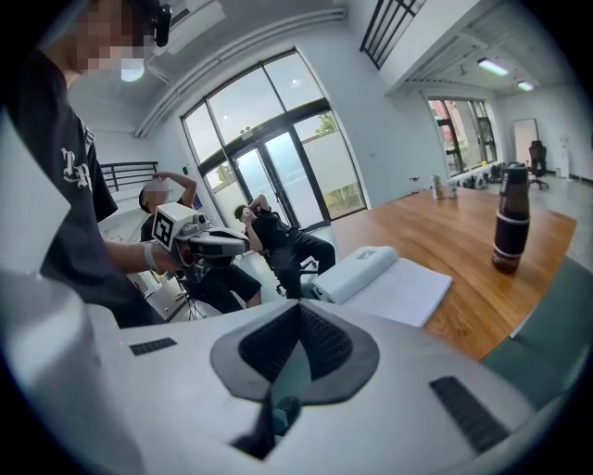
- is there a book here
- yes
